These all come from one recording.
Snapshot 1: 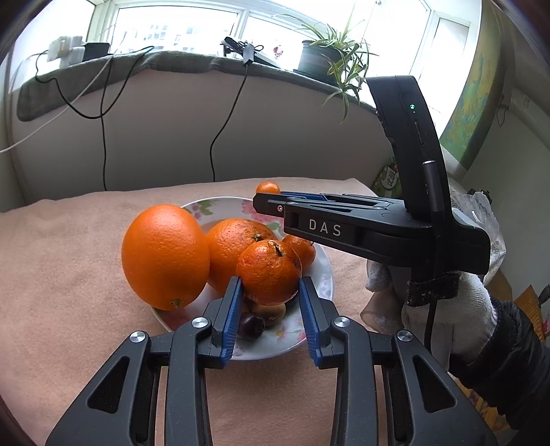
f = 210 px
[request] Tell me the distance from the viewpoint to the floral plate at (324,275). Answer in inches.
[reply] 8.0in
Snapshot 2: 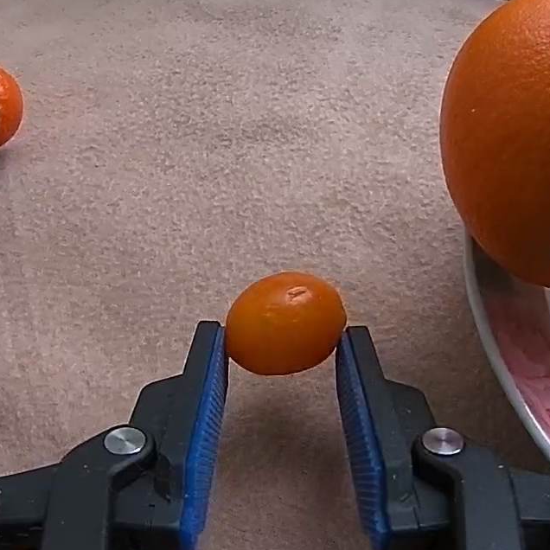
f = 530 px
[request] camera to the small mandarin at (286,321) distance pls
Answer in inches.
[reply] 4.5in
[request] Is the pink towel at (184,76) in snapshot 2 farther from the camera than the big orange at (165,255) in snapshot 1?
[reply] Yes
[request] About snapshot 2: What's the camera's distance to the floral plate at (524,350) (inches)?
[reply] 4.3in
